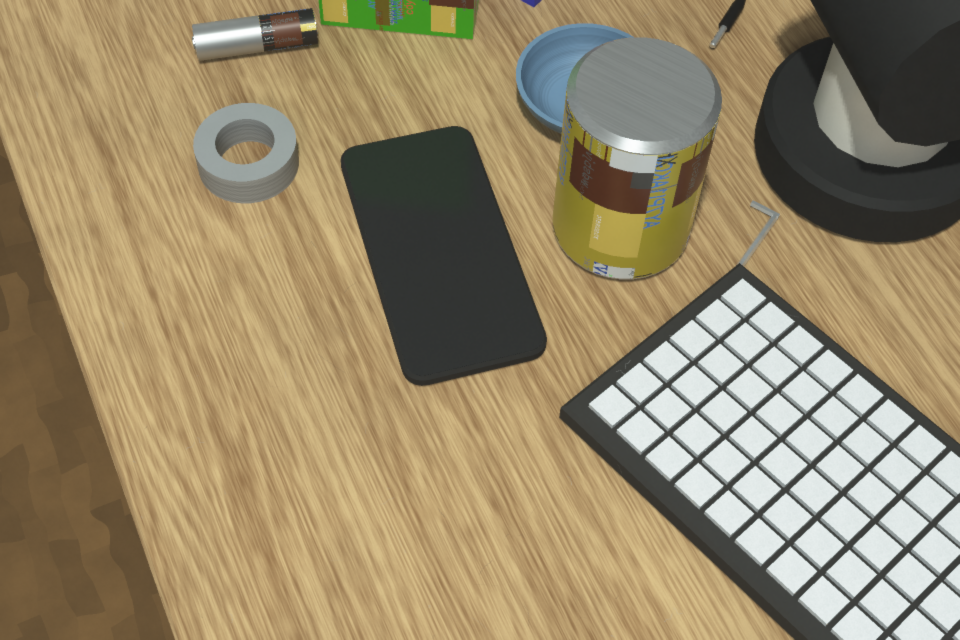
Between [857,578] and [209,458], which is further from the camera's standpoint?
[209,458]

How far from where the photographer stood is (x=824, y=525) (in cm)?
64.5

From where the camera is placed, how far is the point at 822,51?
2.559 ft

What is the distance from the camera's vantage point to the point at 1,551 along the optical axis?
1631mm

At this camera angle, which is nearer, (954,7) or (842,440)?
(954,7)

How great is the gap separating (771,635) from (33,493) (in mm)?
1238

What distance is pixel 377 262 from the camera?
727mm

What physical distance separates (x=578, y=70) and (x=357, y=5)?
199mm

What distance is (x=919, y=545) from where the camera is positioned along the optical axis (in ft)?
2.092

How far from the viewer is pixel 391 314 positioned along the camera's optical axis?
0.710 metres

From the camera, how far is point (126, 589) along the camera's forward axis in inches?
63.35

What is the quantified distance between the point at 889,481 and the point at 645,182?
0.594 feet

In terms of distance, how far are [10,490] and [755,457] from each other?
1.235 m

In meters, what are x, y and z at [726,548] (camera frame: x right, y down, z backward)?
(0.113, 0.104, -0.638)

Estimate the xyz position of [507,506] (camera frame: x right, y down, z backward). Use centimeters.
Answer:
(1.3, 8.8, -66.2)

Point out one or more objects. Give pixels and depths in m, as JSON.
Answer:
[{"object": "hex key", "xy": [762, 233], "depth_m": 0.749}, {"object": "phone", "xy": [441, 256], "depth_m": 0.730}]

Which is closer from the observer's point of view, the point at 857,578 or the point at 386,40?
the point at 857,578

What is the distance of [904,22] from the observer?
0.637m
